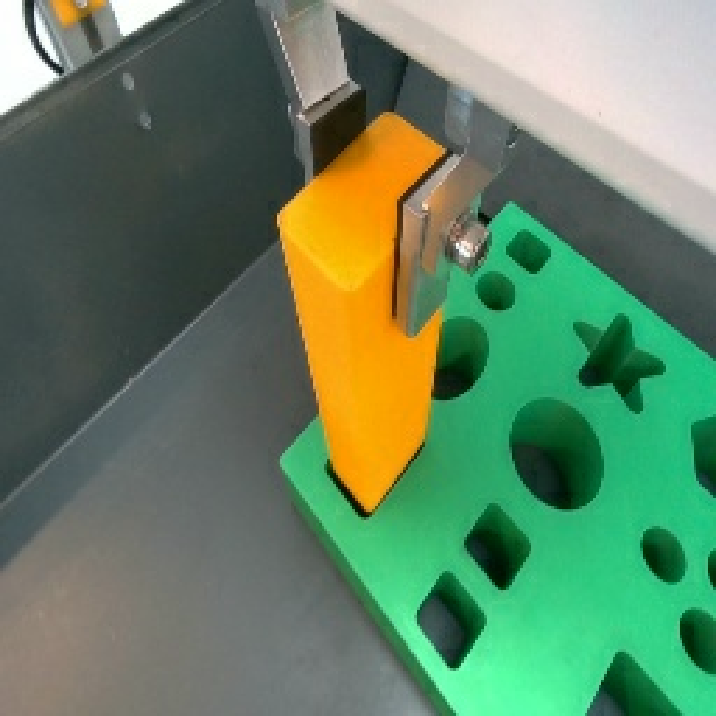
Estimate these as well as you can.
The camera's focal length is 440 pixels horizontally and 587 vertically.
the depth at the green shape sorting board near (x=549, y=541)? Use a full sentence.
The distance between the lens and the green shape sorting board near (x=549, y=541) is 23.2 cm.

